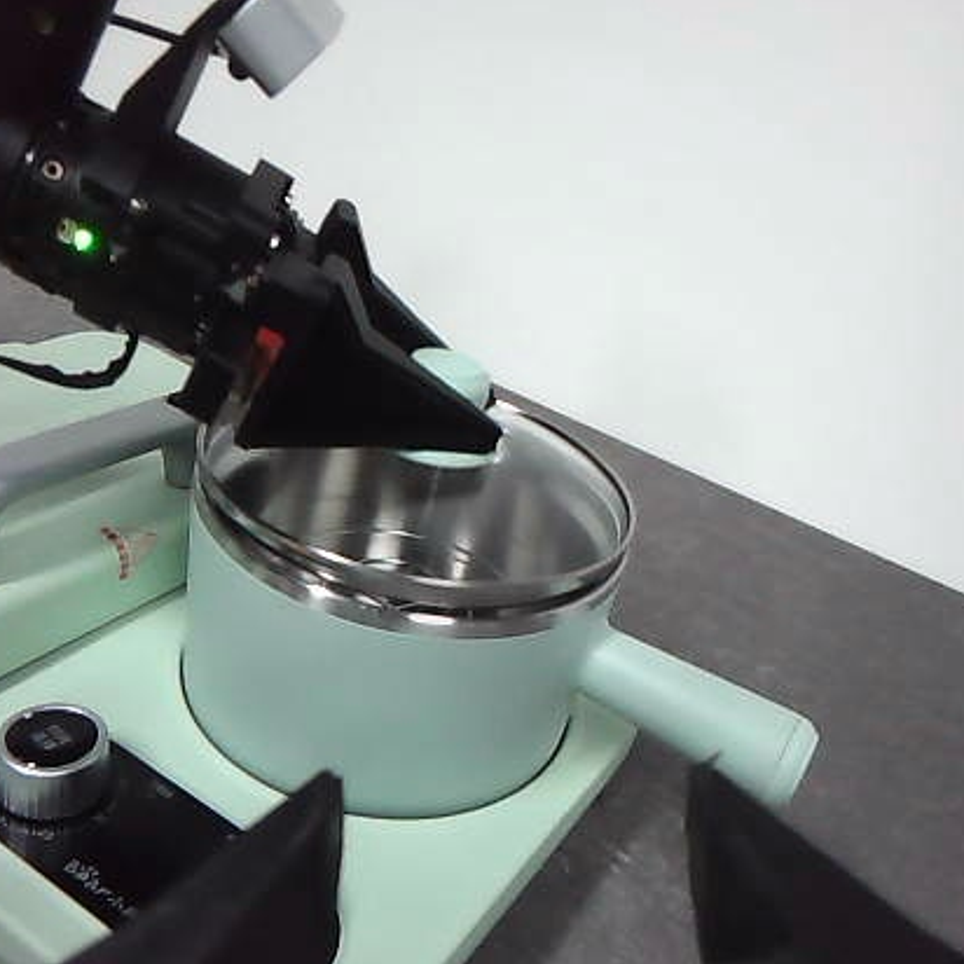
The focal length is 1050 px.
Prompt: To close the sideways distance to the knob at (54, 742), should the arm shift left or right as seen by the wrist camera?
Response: Left.

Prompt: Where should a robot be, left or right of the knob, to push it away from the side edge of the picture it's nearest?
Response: Left.

